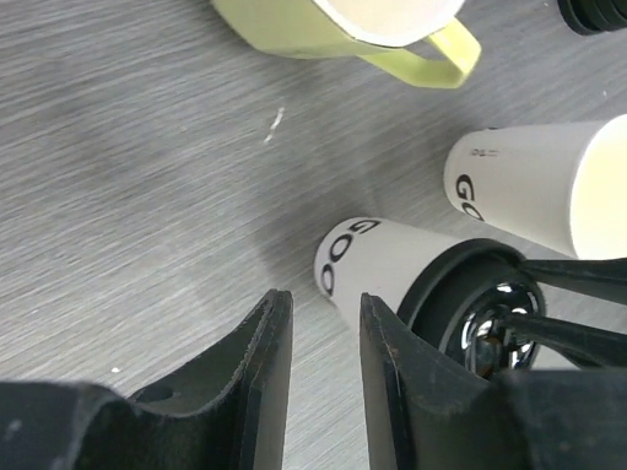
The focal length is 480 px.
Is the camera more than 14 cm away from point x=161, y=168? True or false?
True
